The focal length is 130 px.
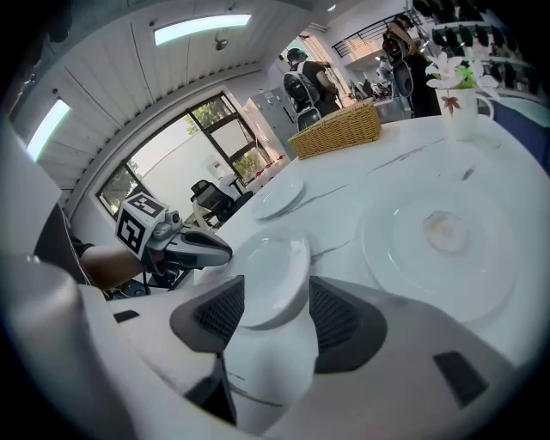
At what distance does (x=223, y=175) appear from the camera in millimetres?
2268

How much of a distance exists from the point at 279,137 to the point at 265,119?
0.485 m

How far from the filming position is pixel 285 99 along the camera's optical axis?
2.409 meters

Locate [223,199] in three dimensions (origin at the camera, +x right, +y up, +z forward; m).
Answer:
(-0.905, 0.252, 2.048)

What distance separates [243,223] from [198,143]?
118.42 inches

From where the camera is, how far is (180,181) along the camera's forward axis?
90.26 inches

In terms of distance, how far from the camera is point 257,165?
307.5 cm

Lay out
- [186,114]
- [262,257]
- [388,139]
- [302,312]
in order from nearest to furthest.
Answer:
1. [302,312]
2. [262,257]
3. [388,139]
4. [186,114]

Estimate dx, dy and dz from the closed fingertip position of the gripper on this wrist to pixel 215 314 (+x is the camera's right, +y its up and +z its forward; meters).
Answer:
(-0.027, -0.002, -0.050)

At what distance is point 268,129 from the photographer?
2.464 meters

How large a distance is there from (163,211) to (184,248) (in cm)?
7.7

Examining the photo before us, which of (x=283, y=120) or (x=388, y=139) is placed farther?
(x=283, y=120)

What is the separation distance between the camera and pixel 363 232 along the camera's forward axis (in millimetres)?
122

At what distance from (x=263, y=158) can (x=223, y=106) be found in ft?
5.415

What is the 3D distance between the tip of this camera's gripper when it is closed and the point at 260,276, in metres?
0.072

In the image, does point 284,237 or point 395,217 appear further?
point 284,237

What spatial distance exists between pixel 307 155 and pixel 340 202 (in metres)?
0.340

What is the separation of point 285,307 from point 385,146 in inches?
13.93

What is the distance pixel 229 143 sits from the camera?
2.653 m

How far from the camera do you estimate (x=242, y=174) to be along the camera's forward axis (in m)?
2.923

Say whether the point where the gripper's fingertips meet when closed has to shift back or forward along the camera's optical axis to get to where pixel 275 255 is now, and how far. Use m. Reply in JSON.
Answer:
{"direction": "forward", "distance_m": 0.077}

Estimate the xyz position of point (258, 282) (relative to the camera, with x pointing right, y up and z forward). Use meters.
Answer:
(-0.026, -0.091, 0.162)

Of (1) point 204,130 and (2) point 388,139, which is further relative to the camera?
(1) point 204,130

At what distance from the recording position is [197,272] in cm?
29.1

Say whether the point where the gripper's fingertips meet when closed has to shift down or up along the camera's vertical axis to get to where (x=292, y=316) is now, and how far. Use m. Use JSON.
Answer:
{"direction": "down", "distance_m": 0.044}

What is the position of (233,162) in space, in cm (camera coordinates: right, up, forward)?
(-101.5, 119.8, 277.4)

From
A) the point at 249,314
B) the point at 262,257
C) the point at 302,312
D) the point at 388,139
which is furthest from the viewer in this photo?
the point at 388,139
